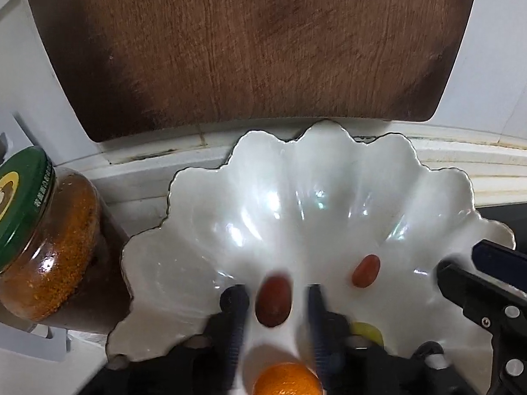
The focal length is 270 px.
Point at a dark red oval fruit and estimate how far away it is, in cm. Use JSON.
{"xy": [274, 301], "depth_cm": 11.5}
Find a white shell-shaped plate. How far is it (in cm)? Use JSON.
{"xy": [322, 198], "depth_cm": 22.5}
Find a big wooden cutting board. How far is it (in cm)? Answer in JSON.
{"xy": [244, 24], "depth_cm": 11.3}
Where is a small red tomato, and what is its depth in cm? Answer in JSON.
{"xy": [365, 271], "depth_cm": 19.1}
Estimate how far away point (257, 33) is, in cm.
11.8
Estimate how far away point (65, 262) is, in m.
0.106
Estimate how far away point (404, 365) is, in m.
0.066
